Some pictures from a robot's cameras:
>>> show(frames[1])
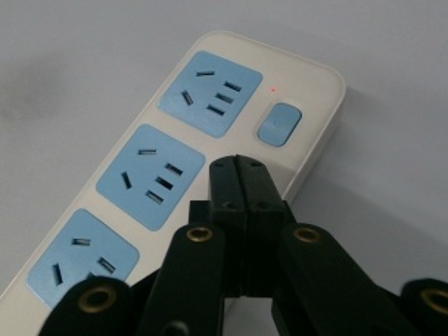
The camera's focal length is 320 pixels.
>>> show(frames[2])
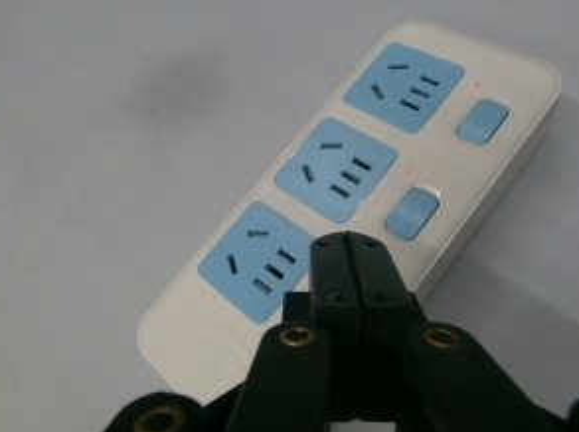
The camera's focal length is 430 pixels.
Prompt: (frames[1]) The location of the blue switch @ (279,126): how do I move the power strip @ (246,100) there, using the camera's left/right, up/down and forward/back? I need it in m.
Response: 0.011 right, 0.011 down, 0.007 back

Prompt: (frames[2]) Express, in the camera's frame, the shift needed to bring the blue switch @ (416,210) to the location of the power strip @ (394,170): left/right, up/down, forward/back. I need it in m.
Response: 0.005 left, 0.014 up, 0.007 forward

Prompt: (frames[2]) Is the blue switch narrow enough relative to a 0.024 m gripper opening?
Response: yes

